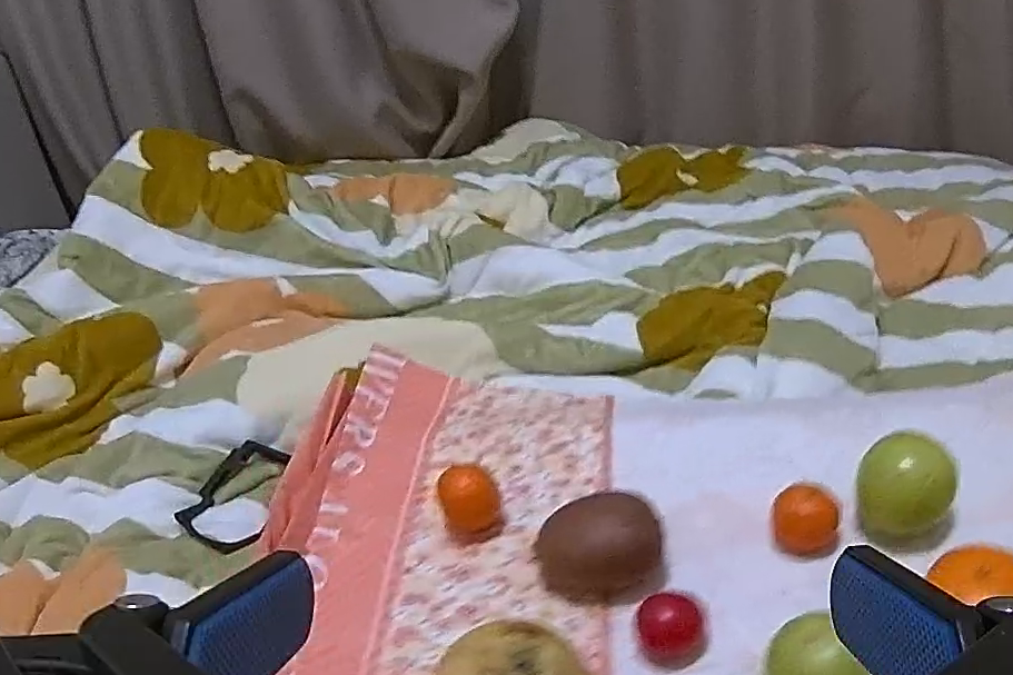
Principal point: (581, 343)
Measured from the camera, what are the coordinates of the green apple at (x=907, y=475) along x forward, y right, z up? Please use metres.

(0.393, 0.168, -0.053)

